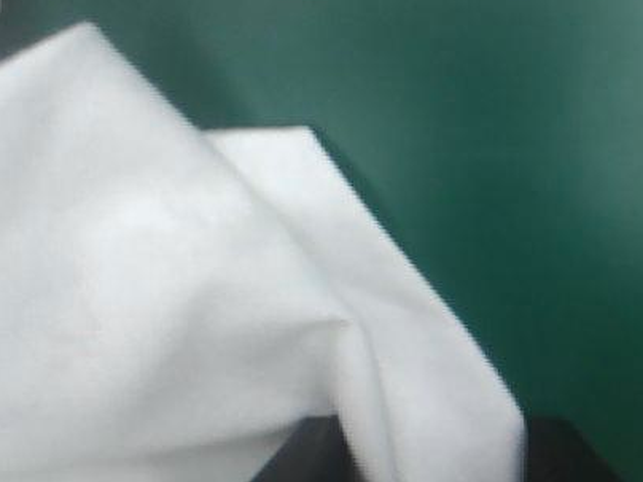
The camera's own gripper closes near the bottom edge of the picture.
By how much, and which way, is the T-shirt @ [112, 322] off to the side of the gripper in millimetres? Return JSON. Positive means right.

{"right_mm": -46}

